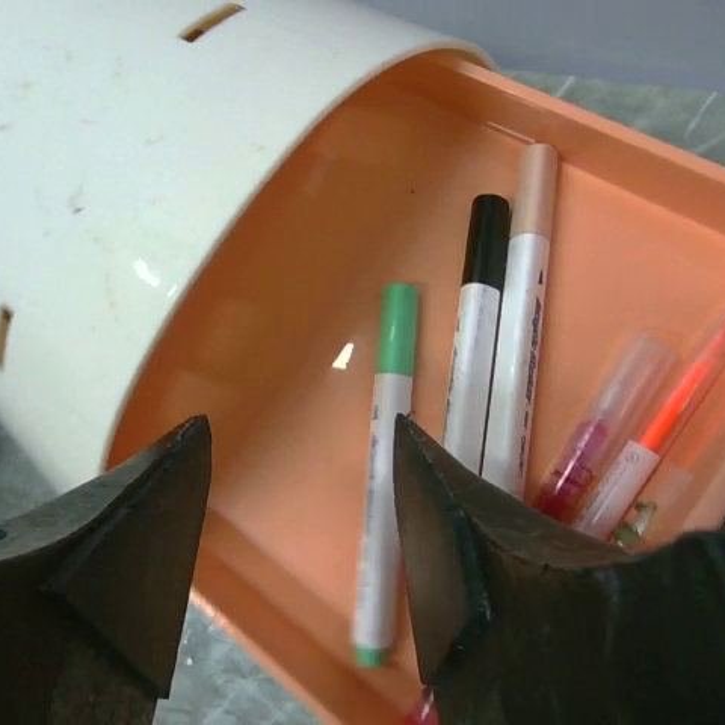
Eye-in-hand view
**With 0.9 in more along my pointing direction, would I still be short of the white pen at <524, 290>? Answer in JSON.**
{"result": true}

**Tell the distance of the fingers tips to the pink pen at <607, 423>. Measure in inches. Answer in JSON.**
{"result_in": 3.7}

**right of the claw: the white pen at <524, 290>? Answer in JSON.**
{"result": true}

